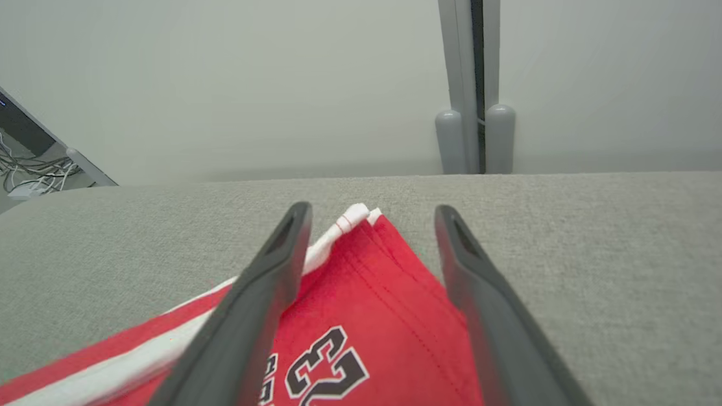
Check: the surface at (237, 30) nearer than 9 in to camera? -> No.
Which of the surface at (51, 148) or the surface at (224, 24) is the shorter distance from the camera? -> surface at (224, 24)
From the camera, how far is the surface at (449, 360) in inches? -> 5.3
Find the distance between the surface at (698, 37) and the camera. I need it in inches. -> 11.1
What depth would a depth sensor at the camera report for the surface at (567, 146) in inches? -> 16.7
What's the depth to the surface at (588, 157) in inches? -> 16.9
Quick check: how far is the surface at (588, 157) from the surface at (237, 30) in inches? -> 20.6
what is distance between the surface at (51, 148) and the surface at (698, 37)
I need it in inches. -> 89.2
